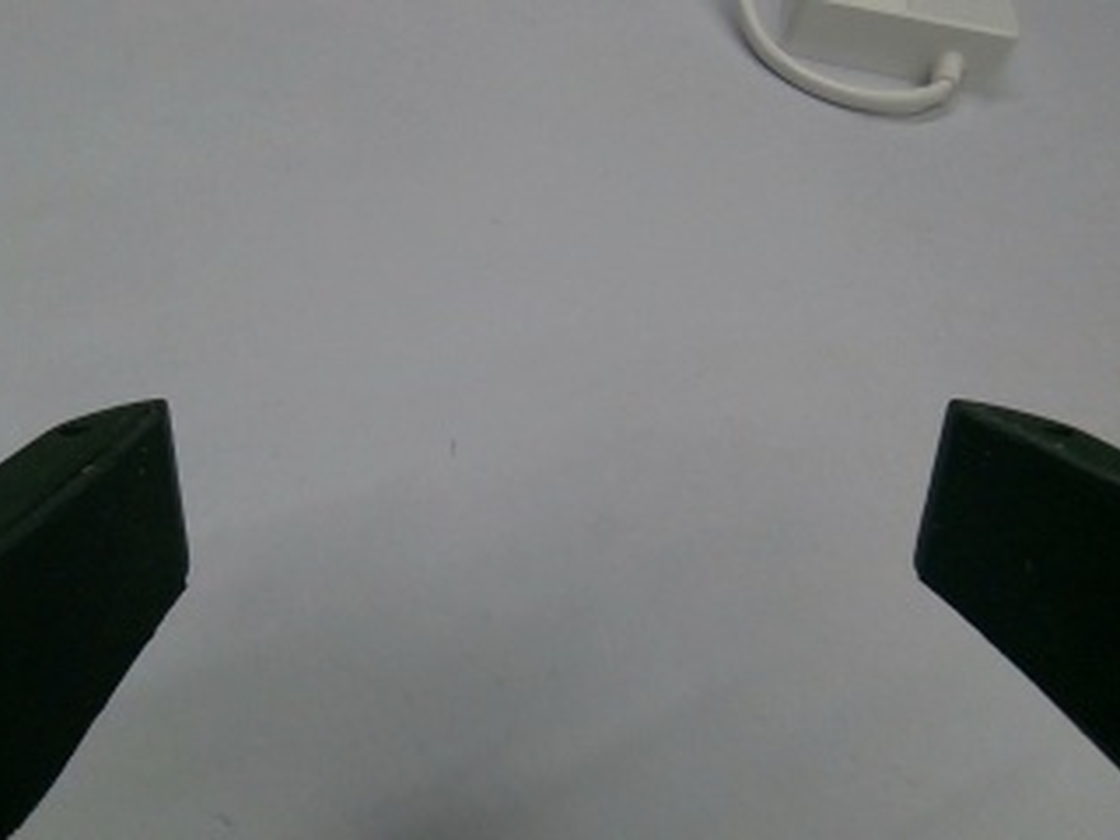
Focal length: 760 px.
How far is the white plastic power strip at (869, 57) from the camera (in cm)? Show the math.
Actual size: about 9.5 cm
Opposite edges: (761, 57), (1002, 57)
Apparent size = 1002 - 761 = 241 px
Depth = focal length * actual size / apparent size = 760 * 9.5 / 241 = 30.0 cm
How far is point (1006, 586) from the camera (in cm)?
8.2
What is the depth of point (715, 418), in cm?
19.0
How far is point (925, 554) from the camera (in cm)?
9.3
